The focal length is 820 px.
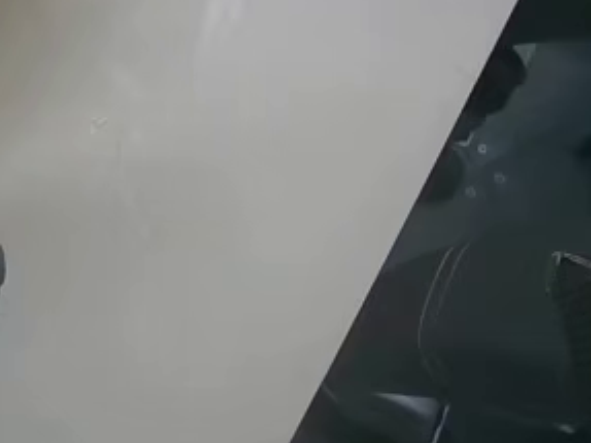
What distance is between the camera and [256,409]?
0.213 metres

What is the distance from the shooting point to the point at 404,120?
0.777ft

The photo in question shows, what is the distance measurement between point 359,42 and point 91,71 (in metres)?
0.080

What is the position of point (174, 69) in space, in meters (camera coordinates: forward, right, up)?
(0.237, -0.036, 0.045)

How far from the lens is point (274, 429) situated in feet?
0.693

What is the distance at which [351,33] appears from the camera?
246 mm

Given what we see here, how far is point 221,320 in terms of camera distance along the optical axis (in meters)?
0.219

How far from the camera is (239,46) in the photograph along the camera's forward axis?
0.793 feet

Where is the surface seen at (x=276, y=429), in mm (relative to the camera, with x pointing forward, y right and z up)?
(211, -5, -54)

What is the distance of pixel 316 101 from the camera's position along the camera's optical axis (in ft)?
0.780

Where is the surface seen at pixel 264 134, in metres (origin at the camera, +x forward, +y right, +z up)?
(0.234, -0.009, 0.025)

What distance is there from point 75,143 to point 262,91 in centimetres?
5.6

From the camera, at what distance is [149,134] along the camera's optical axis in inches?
9.07

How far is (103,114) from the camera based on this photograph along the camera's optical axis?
23.0cm
